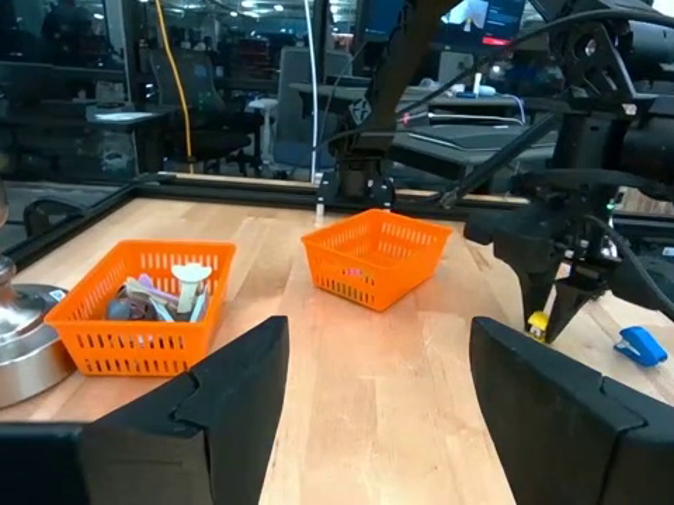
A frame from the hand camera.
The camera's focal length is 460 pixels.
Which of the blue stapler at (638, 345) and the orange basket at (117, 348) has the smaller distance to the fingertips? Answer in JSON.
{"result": "orange basket"}
